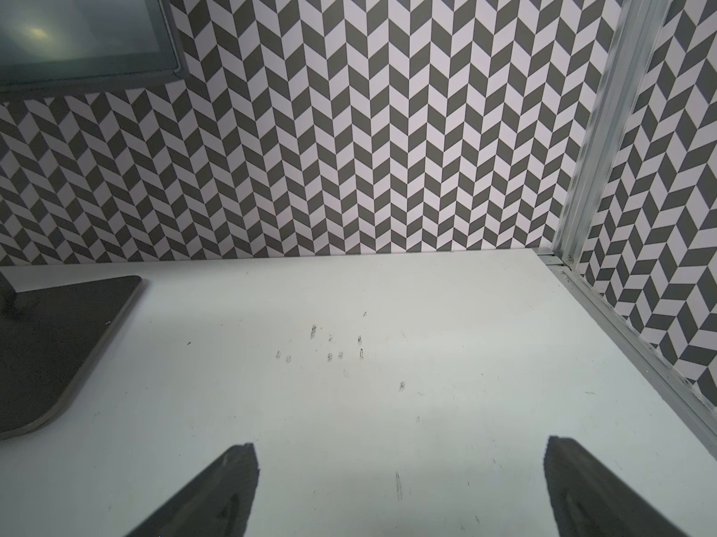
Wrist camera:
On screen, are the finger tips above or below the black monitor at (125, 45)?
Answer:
below
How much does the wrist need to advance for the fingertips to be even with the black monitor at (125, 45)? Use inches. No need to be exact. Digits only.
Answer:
5
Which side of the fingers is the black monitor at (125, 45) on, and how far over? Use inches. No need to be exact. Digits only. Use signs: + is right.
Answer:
-6
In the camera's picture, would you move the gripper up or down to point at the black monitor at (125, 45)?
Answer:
up
